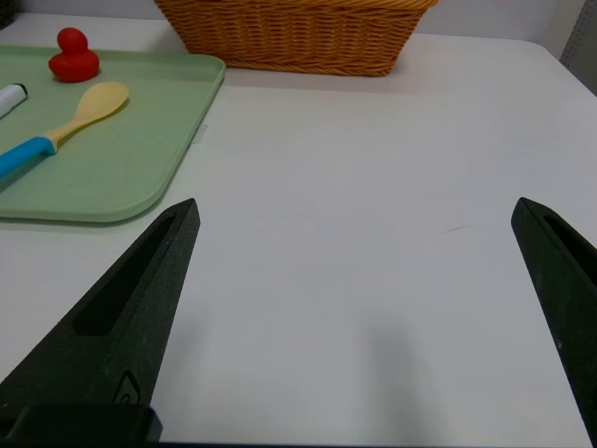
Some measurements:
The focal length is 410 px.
[INFO] closer one (the red duck, the green tray): green tray
[INFO] the red duck grip opening (cm): 4.1
